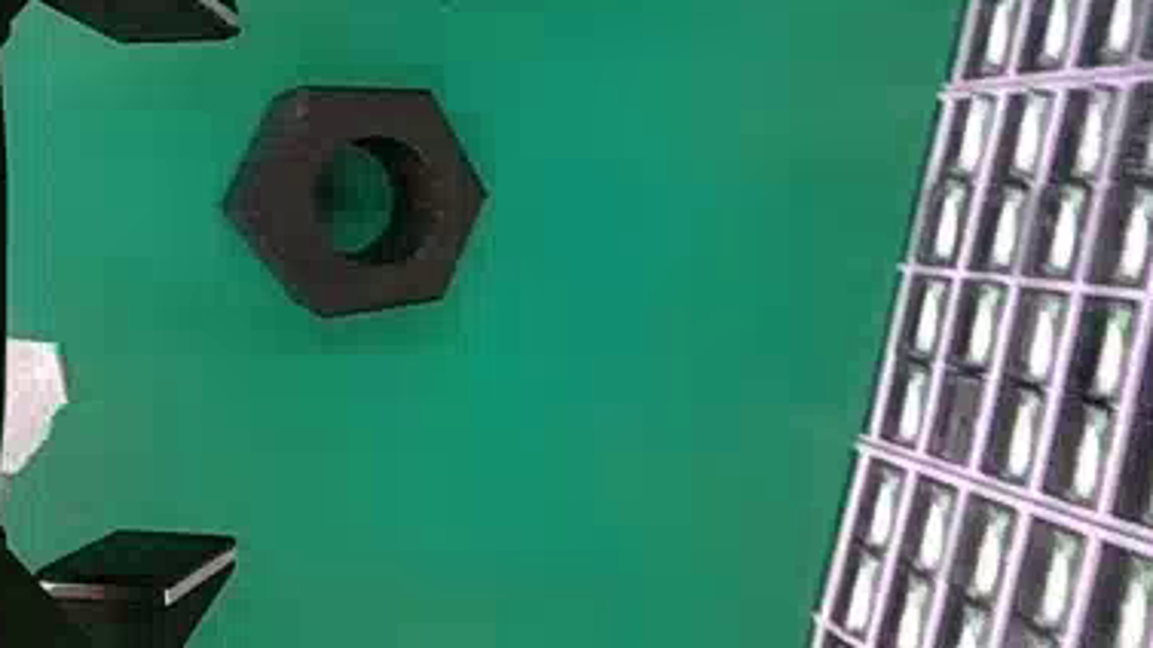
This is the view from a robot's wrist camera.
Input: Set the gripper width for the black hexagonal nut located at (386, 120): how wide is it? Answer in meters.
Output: ~0.091 meters.
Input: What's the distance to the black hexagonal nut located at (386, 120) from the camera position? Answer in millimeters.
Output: ~254 millimeters.
